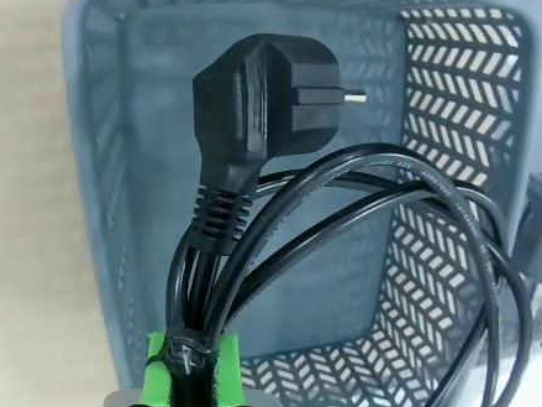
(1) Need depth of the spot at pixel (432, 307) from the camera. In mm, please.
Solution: 310 mm
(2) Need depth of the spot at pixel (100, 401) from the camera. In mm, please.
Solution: 354 mm
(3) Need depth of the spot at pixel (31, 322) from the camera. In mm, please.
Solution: 309 mm
